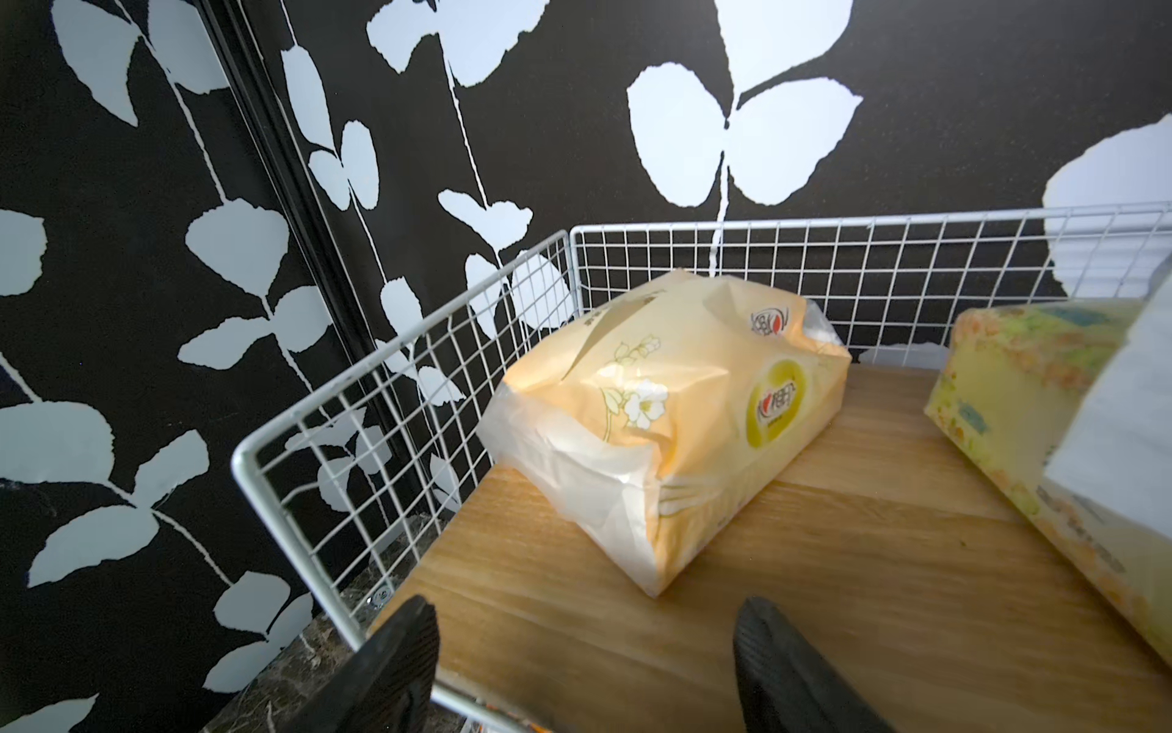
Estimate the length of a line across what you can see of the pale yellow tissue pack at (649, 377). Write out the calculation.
True span ~ 8.2 cm
Edges: (586, 315), (761, 488)
Span in the image = sqrt((761 - 586)**2 + (488 - 315)**2) = 246 px
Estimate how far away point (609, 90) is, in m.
0.286
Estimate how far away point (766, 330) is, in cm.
14.3
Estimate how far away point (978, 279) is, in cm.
23.4
